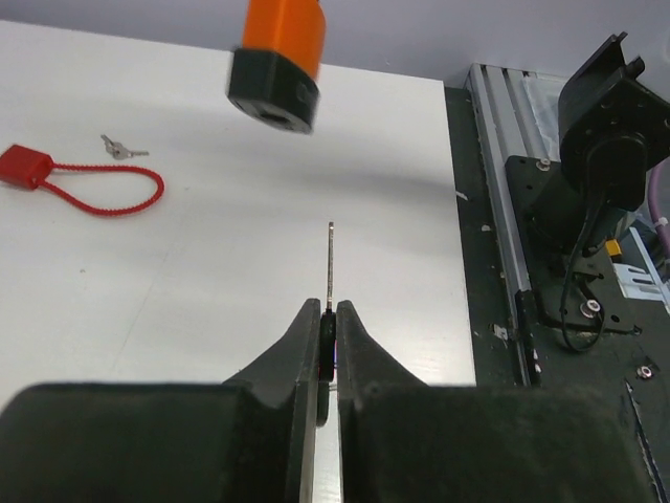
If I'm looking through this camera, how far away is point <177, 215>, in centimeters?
34.5 cm
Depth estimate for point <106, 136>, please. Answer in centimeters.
39.9 cm
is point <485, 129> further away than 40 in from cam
nope
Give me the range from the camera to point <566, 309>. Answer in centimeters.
30.5 cm
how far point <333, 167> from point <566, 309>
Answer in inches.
9.4 in
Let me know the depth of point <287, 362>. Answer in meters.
0.089 m
